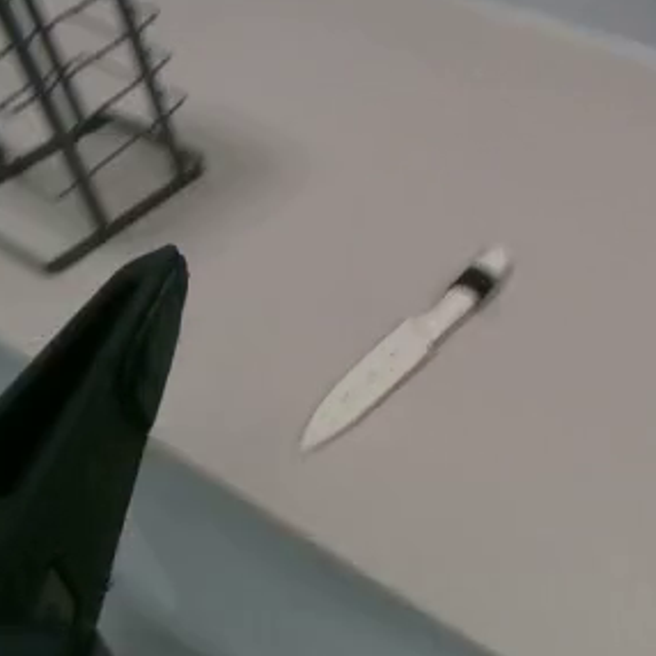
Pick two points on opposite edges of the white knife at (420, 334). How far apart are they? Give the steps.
True size ≈ 17.9 cm
Edge pixels: (300, 443), (508, 256)
Size in pixels = sqrt((508 - 300)^2 + (443 - 256)^2) = 280 px
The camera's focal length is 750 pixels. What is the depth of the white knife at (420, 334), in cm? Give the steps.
Distance from the camera = focal length * true size / size in pixels = 750 * 17.9 / 280 = 47.9 cm
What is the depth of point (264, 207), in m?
0.527
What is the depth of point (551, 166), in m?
0.550
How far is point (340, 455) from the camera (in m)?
0.411
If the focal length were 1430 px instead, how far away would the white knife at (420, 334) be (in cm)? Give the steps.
Distance from the camera = focal length * true size / size in pixels = 1430 * 17.9 / 280 = 91.4 cm
